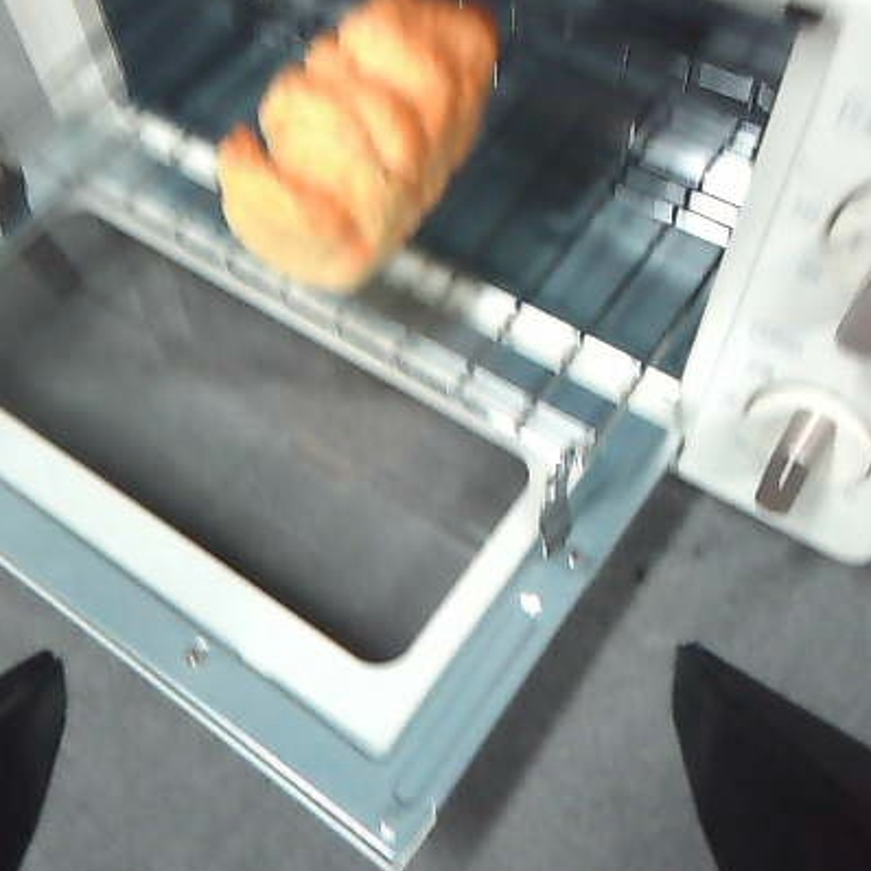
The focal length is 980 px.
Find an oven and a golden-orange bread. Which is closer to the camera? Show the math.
Oven: at (732, 248), depth ≈ 25.2 cm
Golden-orange bread: at (298, 228), depth ≈ 30.0 cm
Comparison: 25.2 < 30.0
Closer: oven
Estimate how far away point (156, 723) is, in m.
0.34
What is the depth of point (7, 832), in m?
0.11
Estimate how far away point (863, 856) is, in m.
0.08
